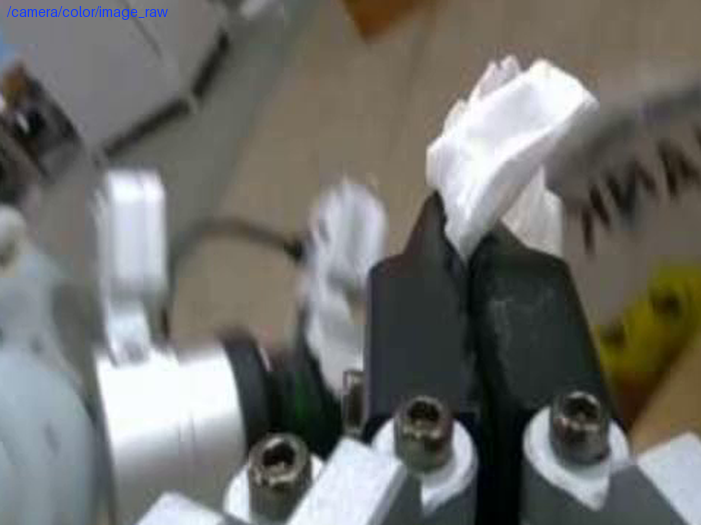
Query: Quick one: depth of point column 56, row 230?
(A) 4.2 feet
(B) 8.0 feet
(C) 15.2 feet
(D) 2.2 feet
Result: (B)
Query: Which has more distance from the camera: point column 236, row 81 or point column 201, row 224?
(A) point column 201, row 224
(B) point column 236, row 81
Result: (B)
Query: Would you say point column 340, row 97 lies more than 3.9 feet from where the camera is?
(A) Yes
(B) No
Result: (A)
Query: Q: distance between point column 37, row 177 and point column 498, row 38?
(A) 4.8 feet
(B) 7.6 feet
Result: (B)
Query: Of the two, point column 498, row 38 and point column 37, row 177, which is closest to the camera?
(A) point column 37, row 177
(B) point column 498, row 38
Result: (B)
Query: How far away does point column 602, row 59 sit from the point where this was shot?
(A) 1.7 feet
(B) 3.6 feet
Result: (B)
